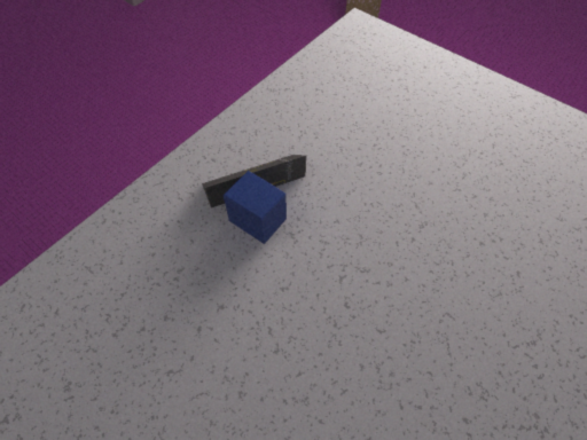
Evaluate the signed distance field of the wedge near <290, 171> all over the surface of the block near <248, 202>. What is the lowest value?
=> 0.5 cm.
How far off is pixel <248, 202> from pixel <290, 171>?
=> 9.3 cm.
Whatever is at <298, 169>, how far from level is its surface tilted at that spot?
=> 90 deg.
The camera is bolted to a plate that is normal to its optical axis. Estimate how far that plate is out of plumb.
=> 58 deg.
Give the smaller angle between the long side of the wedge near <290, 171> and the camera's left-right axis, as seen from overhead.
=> 23 deg.
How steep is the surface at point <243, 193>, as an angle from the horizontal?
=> 0 deg.
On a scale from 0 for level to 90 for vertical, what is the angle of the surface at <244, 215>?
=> 89 deg.
